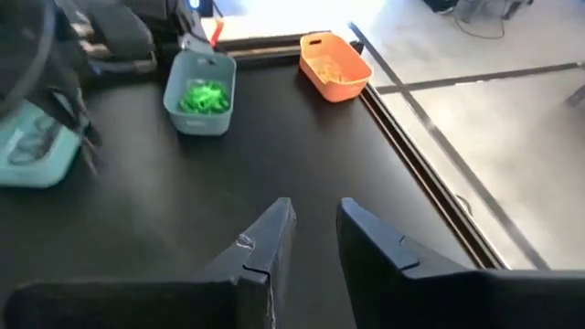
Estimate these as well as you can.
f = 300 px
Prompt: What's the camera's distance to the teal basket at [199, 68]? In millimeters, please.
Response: Its depth is about 549 millimeters.

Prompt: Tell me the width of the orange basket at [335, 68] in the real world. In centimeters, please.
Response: It measures about 17.3 centimeters.

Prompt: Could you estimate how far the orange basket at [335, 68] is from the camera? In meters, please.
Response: About 0.638 meters.

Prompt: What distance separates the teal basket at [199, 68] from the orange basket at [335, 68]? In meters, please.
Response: Estimated: 0.281 meters.

